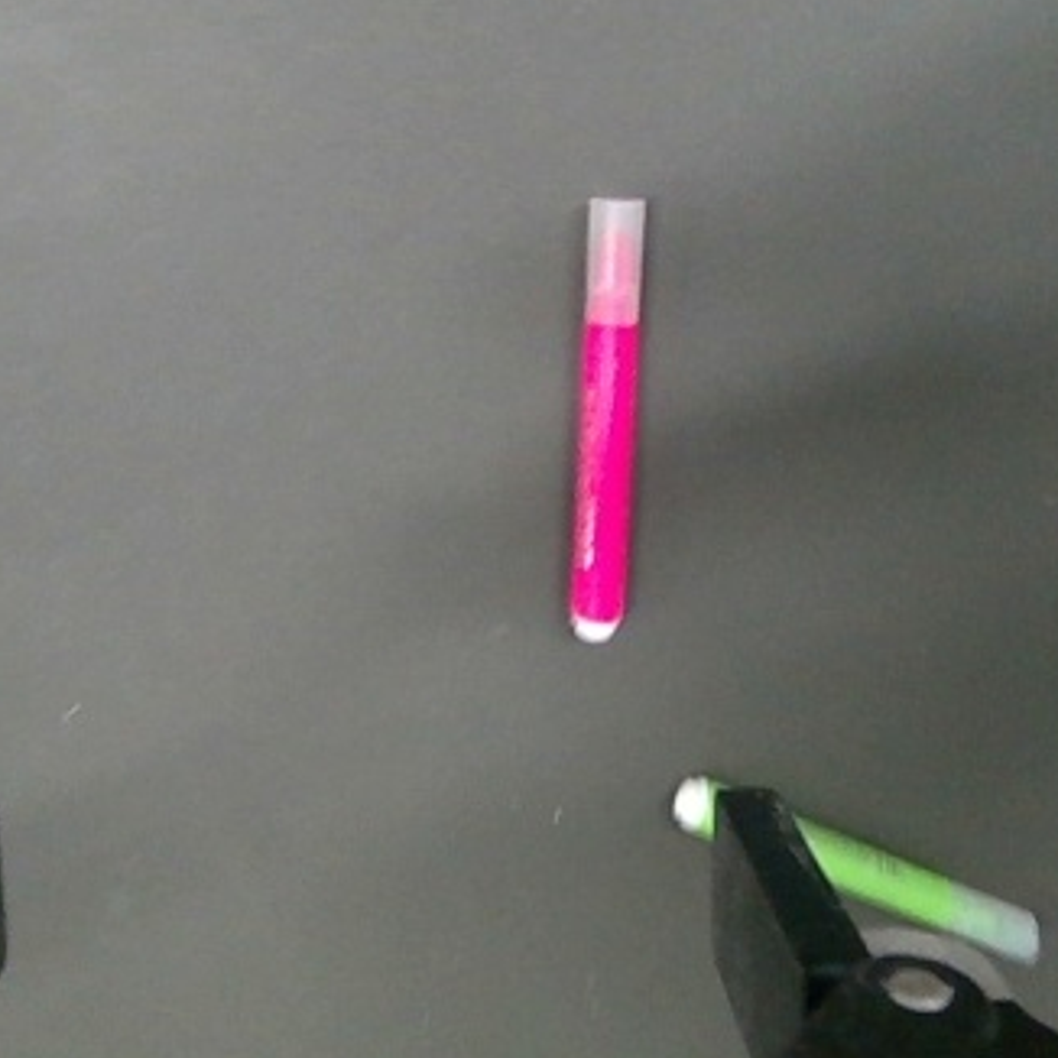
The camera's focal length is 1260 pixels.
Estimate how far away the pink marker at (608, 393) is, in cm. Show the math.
Physical span ≈ 13.3 cm
Edge pixels: (596, 641), (618, 200)
Apparent span = √((618 − 596)² + (641 − 200)²) = 442 px
Depth = focal length × physical span / apparent span = 1260 × 13.3 / 442 = 37.9 cm
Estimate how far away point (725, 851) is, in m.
0.144
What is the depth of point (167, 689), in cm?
39.5
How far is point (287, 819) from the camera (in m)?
0.408
